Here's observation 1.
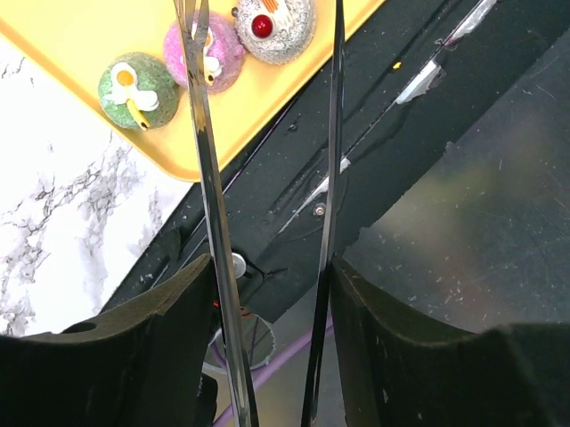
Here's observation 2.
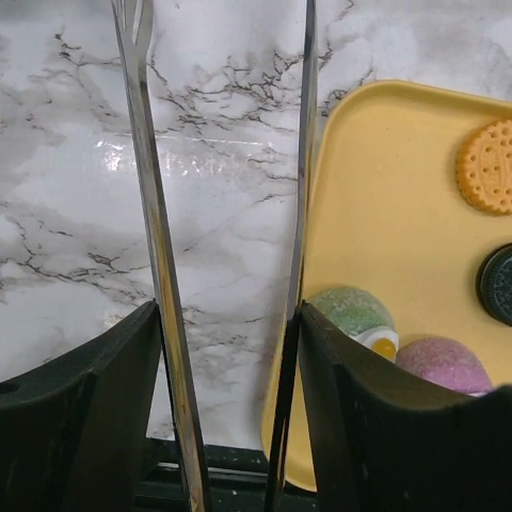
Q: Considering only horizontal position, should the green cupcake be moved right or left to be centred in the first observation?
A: right
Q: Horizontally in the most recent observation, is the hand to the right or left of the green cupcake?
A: left
